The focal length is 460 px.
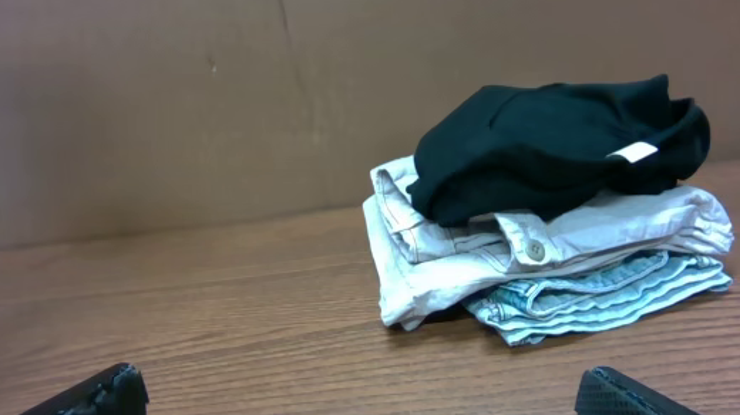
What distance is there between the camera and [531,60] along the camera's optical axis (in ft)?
1.79

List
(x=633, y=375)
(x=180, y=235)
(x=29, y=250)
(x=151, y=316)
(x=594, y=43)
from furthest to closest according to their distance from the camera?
1. (x=29, y=250)
2. (x=180, y=235)
3. (x=594, y=43)
4. (x=151, y=316)
5. (x=633, y=375)

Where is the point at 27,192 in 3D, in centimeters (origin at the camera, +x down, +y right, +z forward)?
(-2.2, -50.8, 66.9)

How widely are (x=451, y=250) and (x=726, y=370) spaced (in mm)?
199

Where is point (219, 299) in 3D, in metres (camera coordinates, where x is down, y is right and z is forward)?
(0.098, -0.160, 0.486)

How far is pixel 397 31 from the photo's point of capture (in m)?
0.54

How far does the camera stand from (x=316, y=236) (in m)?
0.58

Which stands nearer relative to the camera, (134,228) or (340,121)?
(340,121)

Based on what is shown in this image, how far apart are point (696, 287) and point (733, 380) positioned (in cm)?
8.4

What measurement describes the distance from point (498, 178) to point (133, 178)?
0.53 metres

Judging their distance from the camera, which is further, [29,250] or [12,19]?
[29,250]

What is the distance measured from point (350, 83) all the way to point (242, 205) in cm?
23.6

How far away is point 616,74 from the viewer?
550 mm

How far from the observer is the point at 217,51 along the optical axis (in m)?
0.55

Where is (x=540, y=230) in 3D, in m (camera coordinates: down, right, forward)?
(0.018, 0.127, 0.348)

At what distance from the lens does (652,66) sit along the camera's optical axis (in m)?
0.55

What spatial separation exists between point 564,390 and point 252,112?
467mm

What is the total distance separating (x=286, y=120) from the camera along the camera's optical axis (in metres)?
0.59

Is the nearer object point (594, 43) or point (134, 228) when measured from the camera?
point (594, 43)

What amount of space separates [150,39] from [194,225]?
26.3 cm

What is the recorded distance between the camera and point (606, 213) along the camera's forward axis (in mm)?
351

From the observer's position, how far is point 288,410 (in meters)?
0.33

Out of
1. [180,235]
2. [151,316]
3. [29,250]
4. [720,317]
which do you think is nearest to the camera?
[720,317]
